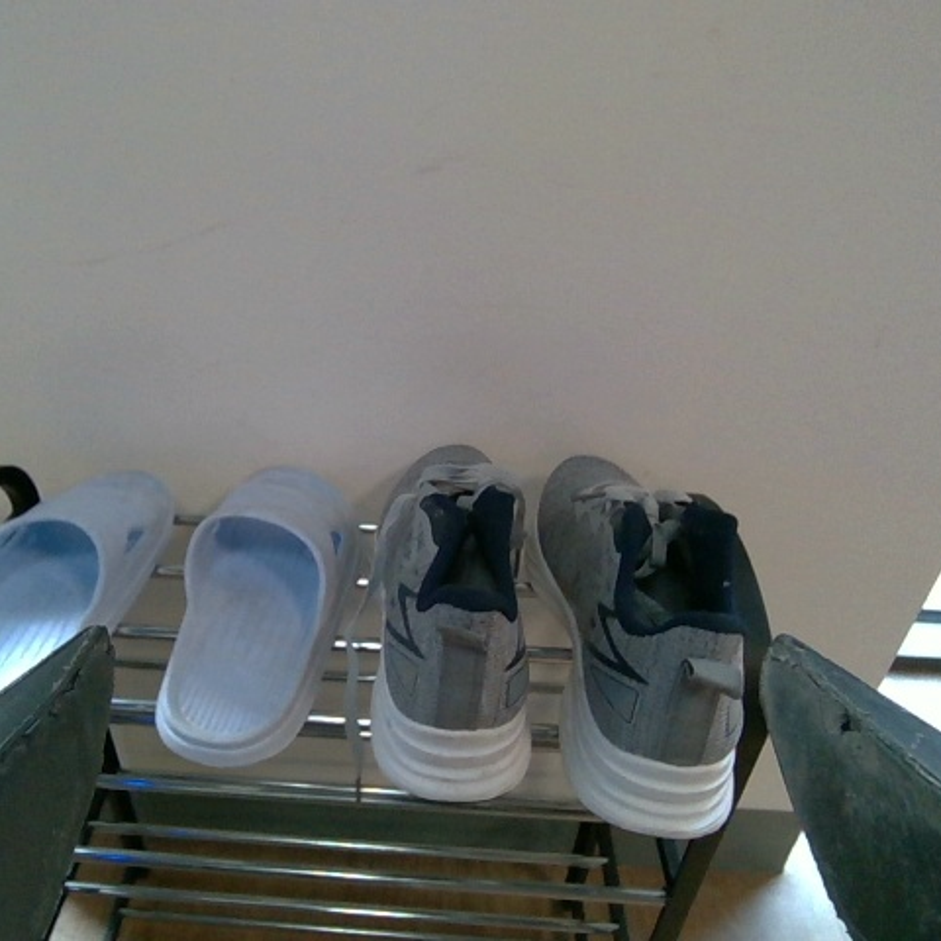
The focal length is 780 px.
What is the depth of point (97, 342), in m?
0.55
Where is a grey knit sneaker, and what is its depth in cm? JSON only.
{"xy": [638, 559], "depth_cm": 38.7}
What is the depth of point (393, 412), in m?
0.56
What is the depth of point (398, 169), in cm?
47.5
